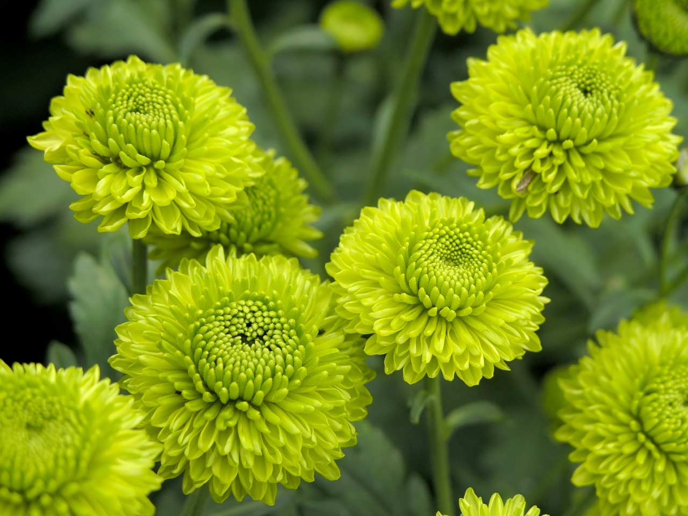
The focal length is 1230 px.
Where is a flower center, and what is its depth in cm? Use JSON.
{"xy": [247, 351], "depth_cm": 24.0}
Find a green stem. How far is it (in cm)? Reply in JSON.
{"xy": [401, 104], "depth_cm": 33.0}
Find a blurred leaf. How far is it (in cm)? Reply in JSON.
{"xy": [96, 308], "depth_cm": 29.1}
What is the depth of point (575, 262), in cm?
36.3
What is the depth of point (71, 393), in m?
0.23
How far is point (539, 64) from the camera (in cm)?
27.4
